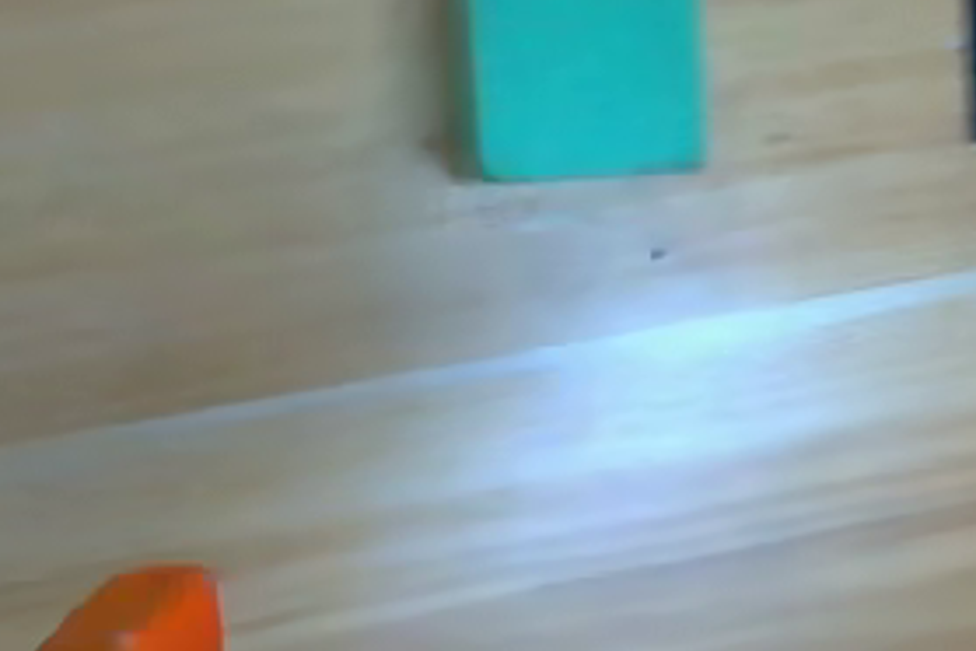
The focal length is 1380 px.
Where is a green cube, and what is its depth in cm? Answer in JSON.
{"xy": [582, 19], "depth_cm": 23.3}
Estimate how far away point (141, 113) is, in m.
0.263
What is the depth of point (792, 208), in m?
0.287
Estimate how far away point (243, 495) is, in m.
0.283
